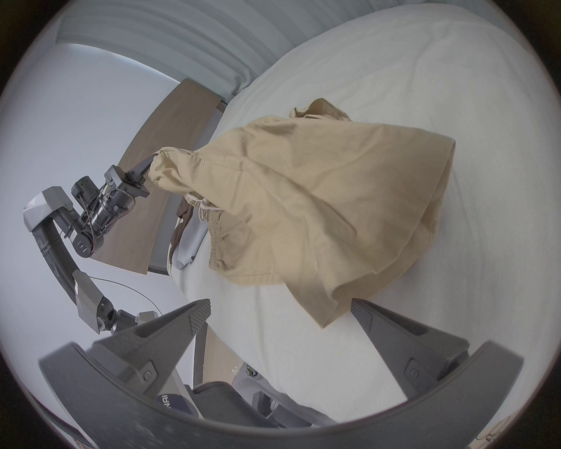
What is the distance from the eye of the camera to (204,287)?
33.6 cm

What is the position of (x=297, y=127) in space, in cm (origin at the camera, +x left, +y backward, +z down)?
(-2.0, -14.9, -10.7)

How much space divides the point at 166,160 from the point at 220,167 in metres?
0.14

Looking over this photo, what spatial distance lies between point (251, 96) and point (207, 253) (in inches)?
32.09

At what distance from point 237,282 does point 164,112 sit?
4.204 feet

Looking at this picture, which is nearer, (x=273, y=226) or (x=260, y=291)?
(x=273, y=226)

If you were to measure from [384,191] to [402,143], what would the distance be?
0.140ft

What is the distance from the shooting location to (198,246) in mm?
423

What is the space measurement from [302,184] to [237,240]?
0.542ft

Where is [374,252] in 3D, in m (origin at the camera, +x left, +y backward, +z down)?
(-0.071, -0.102, 0.021)

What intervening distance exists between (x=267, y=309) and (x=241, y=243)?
0.396 ft

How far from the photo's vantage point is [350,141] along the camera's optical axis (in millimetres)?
124

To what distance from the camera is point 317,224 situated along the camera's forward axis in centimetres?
8.9

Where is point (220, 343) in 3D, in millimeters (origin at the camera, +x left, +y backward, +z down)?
(437, -896, 872)

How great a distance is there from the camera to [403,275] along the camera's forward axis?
0.334ft

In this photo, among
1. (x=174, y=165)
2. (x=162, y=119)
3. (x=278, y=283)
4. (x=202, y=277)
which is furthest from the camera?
(x=162, y=119)

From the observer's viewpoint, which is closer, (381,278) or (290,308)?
(381,278)

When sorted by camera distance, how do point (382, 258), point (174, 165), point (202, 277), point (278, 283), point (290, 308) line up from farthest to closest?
1. point (202, 277)
2. point (174, 165)
3. point (278, 283)
4. point (290, 308)
5. point (382, 258)

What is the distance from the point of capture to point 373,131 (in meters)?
0.11

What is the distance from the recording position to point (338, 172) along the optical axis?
13.5 centimetres

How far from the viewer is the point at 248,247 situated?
0.24 meters

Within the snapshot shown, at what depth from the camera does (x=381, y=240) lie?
10.2 centimetres

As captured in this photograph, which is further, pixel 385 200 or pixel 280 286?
pixel 280 286
